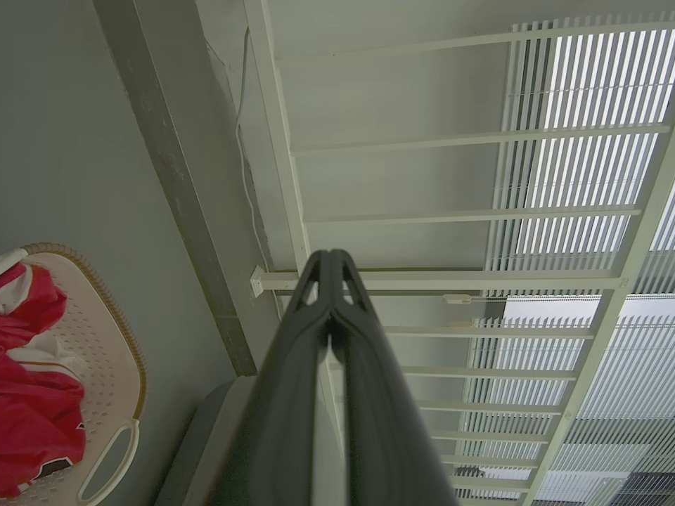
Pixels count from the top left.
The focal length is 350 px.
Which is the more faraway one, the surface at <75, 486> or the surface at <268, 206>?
the surface at <268, 206>
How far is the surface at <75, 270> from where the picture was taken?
about 36 cm
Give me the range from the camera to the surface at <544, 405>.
about 124 cm
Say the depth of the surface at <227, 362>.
about 97 cm
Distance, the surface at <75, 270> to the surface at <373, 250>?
about 88 cm
